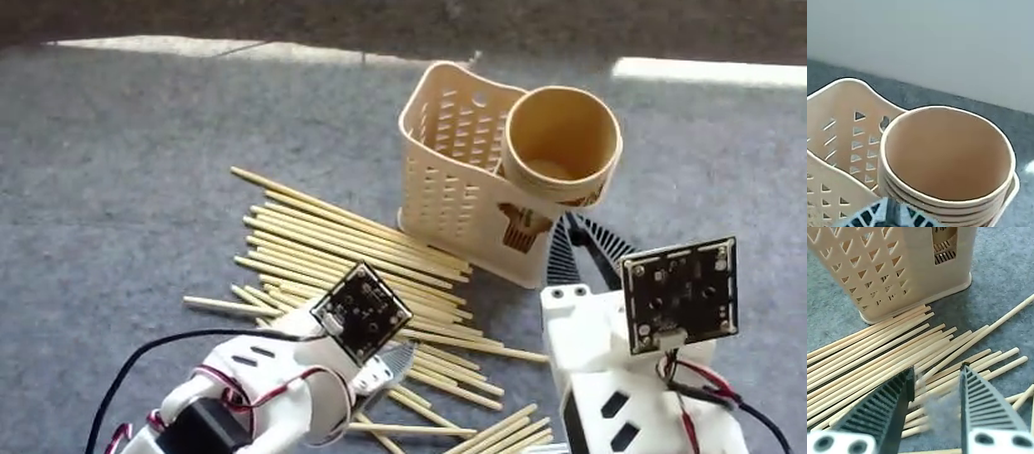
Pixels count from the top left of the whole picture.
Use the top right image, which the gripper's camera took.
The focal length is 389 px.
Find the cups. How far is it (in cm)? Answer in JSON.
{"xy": [946, 159], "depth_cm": 25.4}
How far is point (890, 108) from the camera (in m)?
0.277
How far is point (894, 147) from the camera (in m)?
0.227
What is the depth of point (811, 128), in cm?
27.6
